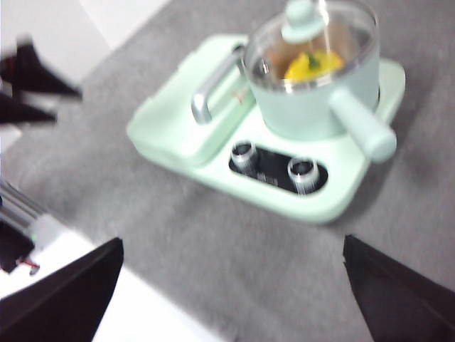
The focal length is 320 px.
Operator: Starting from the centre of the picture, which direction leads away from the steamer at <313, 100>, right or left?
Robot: left
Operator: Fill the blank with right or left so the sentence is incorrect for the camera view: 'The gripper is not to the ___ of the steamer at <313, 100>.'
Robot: left
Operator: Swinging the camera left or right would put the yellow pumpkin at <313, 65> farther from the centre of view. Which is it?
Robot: left
